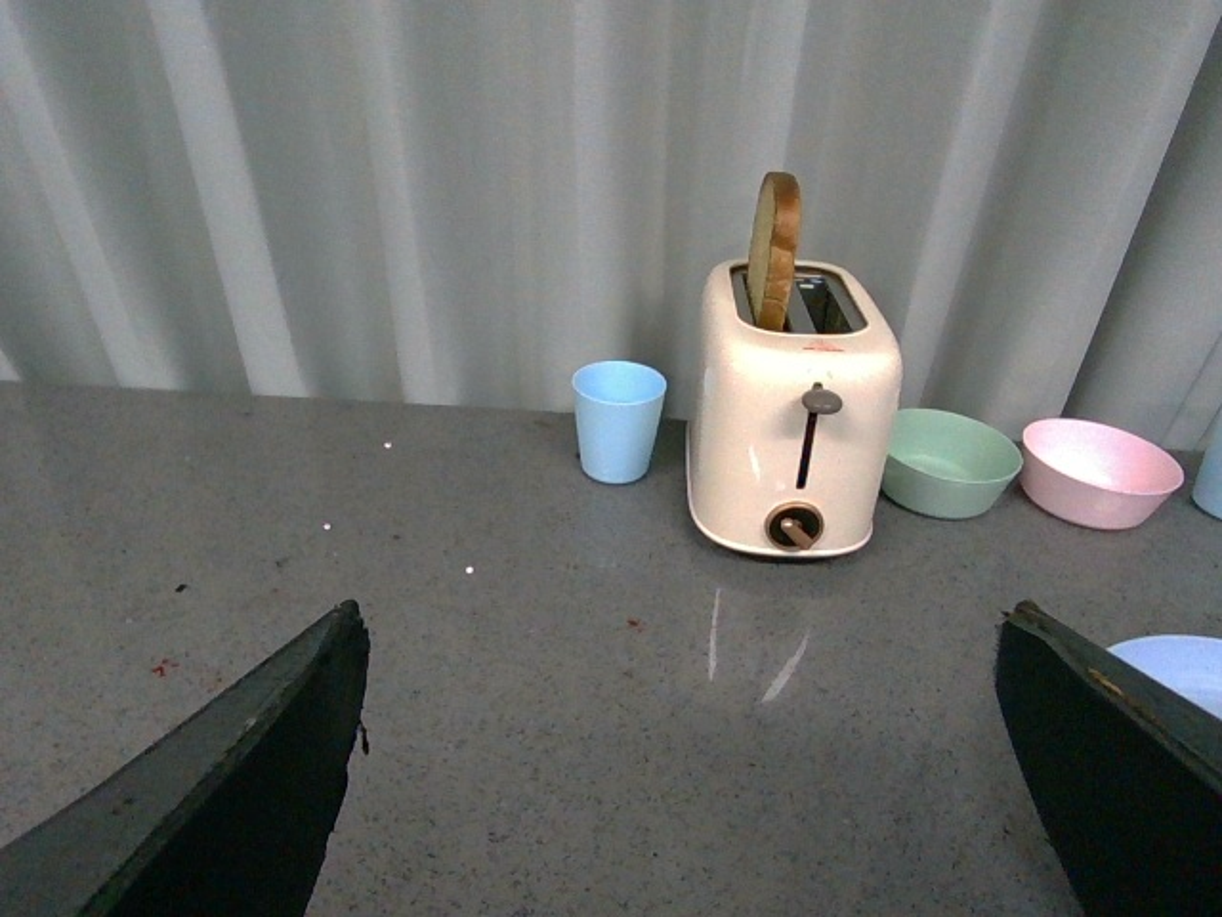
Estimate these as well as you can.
How far apart, point to point, are the light blue plate near (1186, 663) and the toaster near (795, 402) in cm? Return JSON. Answer: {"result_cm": 27.4}
What's the depth to the light blue plate near (1186, 663) in cm? Return JSON. Answer: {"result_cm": 44.3}
Tell me how wide the toaster near (795, 402) is. I need it in cm. Return JSON. Answer: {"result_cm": 13.1}
What is the distance between the camera and the toaster near (795, 402) in cm? Return JSON. Answer: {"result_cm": 48.1}
